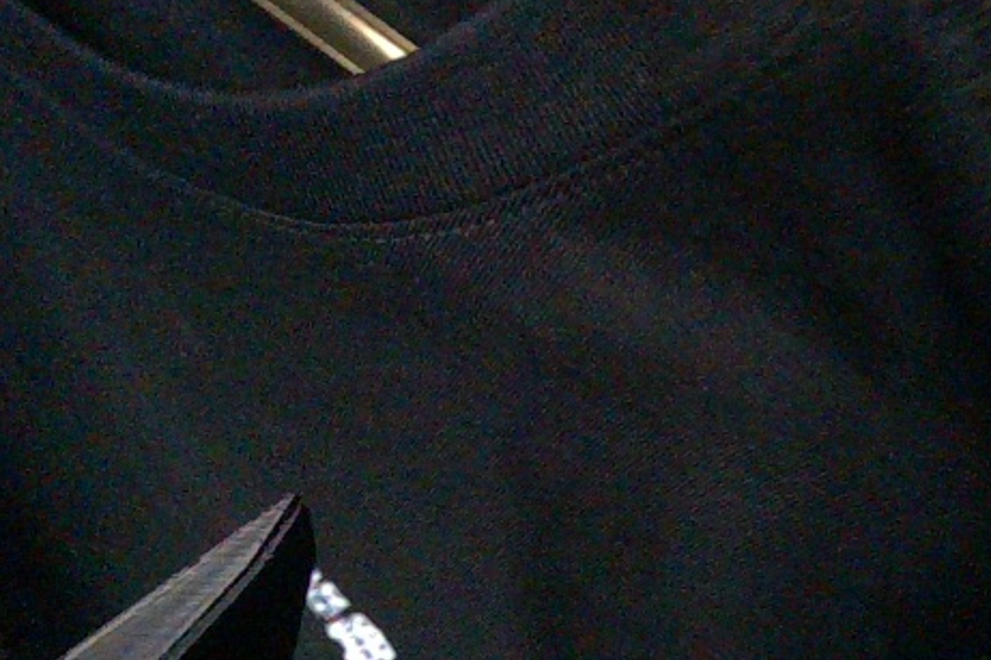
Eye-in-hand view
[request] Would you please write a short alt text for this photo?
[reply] Close-up of the neckline of a dark garment, with a gripper tip at the lower left.
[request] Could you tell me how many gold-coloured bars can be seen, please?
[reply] There is one gold-coloured bar.
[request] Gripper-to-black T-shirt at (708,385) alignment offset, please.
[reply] right by 8 mm; up by 8 mm
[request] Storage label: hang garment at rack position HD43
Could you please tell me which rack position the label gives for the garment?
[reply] HD43
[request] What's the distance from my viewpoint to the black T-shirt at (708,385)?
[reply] 115 mm
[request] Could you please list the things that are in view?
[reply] In view are a dark garment with a ribbed neckline, a shiny gold-coloured bar, a dark pointed gripper tip and a small white patterned piece.
